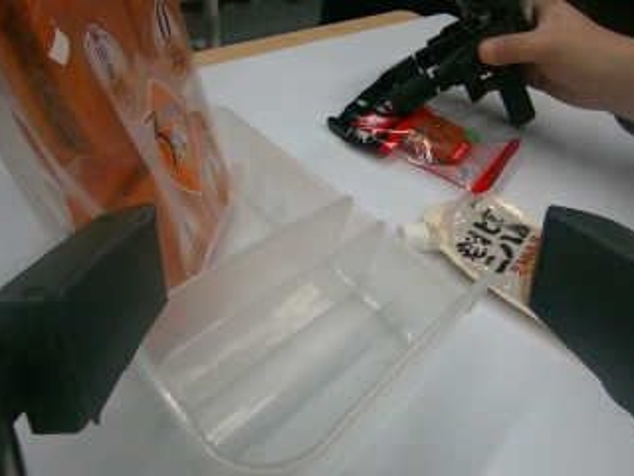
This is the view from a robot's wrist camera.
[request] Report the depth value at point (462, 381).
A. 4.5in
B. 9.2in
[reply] B. 9.2in
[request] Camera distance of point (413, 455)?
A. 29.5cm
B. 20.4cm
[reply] B. 20.4cm
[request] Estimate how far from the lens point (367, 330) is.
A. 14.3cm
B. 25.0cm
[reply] B. 25.0cm
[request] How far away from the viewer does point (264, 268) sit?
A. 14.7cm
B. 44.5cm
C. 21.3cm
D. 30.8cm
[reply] C. 21.3cm
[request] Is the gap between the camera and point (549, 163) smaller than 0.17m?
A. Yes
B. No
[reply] B. No
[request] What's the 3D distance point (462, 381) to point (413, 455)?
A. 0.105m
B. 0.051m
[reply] B. 0.051m
